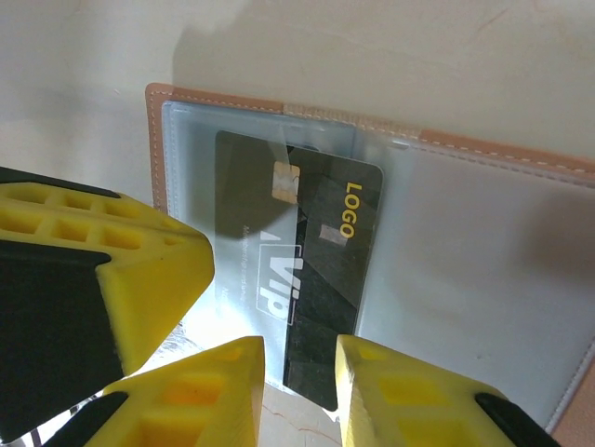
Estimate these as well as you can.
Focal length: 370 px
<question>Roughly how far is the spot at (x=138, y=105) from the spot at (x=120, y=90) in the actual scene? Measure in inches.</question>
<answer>0.5 in.</answer>
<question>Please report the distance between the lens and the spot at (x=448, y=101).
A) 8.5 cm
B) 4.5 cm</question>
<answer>A</answer>
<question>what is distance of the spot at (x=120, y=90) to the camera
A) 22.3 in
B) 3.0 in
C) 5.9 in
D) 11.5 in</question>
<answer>C</answer>
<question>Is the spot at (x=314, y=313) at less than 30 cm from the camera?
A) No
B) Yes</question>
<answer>B</answer>
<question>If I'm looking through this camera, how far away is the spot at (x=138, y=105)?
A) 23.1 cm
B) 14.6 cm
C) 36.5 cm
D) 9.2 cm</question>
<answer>B</answer>
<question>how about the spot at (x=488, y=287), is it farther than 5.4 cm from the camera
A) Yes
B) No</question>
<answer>A</answer>
